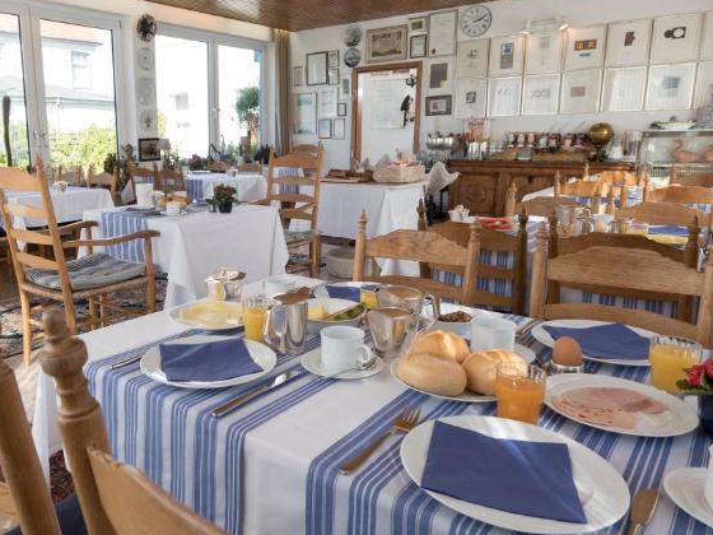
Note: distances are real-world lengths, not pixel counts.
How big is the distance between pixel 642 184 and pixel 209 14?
5.57 metres

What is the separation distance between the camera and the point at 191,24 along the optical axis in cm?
711

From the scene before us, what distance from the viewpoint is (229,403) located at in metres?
0.91

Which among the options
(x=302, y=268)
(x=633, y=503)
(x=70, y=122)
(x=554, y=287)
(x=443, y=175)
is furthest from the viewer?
(x=443, y=175)

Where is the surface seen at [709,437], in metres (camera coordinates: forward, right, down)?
(0.93, 0.48, 0.23)

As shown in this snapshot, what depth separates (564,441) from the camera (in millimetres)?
837

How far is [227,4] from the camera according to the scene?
6669 millimetres

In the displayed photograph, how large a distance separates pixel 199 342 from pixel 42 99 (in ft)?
18.3

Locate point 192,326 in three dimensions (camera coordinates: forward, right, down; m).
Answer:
(1.24, -0.37, 0.13)

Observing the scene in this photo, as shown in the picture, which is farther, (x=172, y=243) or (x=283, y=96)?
(x=283, y=96)

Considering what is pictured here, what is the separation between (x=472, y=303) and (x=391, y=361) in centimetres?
72

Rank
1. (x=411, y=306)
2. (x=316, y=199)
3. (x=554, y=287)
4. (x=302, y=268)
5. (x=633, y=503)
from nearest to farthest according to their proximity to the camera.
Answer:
(x=633, y=503)
(x=411, y=306)
(x=554, y=287)
(x=316, y=199)
(x=302, y=268)

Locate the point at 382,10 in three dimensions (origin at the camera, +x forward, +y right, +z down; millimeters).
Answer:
(7549, 285, -3360)

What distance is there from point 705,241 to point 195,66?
673 cm

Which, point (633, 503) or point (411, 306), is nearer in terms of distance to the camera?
point (633, 503)

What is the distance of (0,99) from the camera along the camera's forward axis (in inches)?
201

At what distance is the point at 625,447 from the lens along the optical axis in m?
0.89

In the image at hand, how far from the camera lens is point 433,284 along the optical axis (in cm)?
174

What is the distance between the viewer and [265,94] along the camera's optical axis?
28.6 ft

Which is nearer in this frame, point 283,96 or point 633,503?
point 633,503

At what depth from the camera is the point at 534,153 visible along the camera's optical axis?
7093 mm

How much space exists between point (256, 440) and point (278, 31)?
28.2 feet

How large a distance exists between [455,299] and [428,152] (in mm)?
6088
